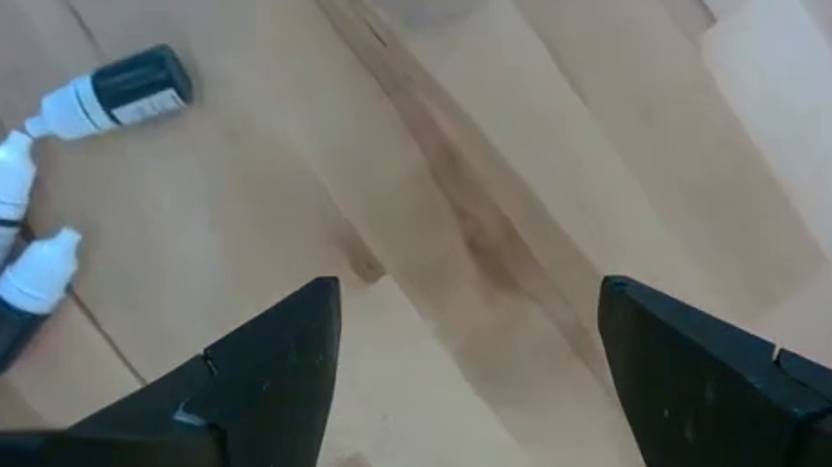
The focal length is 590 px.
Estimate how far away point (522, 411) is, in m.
0.208
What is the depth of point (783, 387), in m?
0.065
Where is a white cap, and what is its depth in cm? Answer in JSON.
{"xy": [33, 282], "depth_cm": 17.7}
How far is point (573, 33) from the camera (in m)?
0.205
